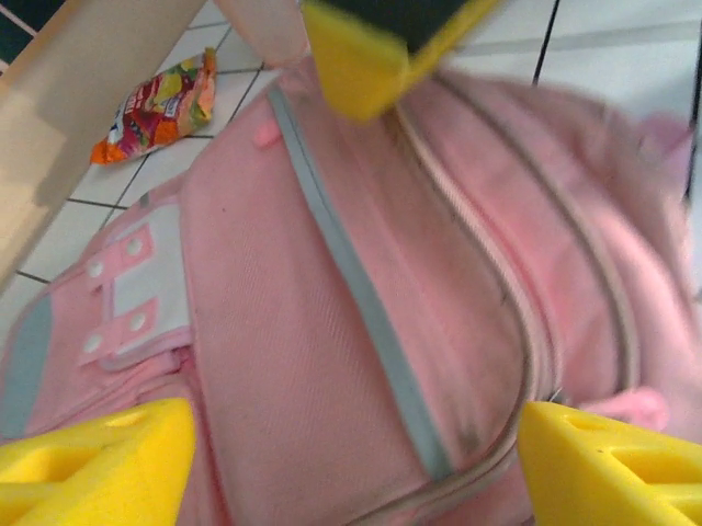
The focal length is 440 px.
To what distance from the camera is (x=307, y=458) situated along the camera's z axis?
0.17m

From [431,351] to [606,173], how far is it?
114 mm

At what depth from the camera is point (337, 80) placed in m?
0.13

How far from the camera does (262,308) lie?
0.20 meters

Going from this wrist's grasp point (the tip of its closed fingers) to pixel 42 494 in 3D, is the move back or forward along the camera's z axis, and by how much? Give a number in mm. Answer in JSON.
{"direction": "back", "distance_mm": 35}

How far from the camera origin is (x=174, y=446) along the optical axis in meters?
0.09

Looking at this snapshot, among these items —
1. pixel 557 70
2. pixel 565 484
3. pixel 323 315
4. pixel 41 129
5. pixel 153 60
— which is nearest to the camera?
pixel 565 484

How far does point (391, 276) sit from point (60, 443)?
0.12 metres

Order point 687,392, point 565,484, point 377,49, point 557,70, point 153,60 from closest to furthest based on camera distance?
point 565,484 < point 377,49 < point 687,392 < point 557,70 < point 153,60

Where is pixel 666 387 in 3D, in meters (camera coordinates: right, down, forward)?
(0.104, 0.040, 0.141)

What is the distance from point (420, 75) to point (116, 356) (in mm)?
217

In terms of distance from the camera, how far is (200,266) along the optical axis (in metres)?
0.23

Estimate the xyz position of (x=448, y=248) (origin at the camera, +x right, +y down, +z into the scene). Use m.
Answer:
(0.037, -0.006, 0.160)

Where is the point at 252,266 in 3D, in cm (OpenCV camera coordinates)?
(-4.7, 0.1, 21.3)

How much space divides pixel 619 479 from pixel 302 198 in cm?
17.4

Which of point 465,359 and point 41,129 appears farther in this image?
point 41,129

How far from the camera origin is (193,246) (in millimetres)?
243

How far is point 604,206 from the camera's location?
17.5 cm

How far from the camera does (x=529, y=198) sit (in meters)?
0.17

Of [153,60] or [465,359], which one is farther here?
[153,60]

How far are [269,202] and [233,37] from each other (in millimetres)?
434

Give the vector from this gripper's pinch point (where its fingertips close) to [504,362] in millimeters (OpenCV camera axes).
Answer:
(48, -3, 45)

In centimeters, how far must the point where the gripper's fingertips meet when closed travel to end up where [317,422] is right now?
8.0

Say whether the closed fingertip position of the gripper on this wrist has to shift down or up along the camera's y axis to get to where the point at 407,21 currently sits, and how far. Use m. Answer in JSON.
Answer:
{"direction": "up", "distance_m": 0.096}

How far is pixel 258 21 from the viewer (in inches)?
16.70

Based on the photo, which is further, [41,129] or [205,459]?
[41,129]

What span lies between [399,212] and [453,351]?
61 millimetres
